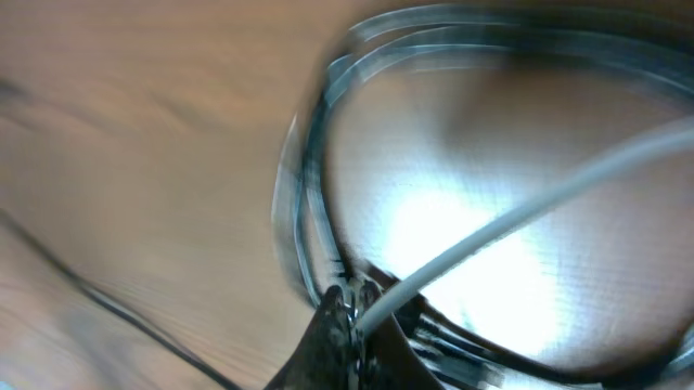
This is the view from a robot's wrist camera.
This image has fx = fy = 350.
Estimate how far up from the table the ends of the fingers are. The drop is 54 mm.
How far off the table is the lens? It's 119 mm up.
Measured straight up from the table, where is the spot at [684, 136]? Its height is 0 mm.
